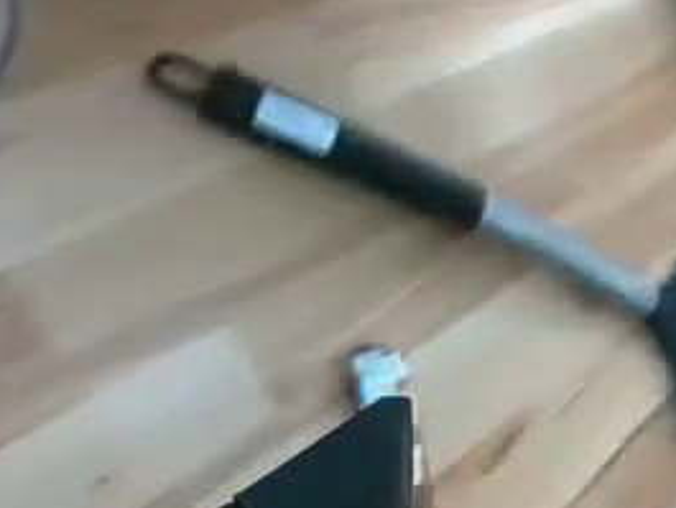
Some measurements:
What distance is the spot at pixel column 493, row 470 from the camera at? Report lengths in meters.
Around 0.317 meters.
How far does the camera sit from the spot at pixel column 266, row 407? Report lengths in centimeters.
Around 28.2 centimeters.
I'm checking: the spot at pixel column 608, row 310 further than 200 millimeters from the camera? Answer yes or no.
Yes.
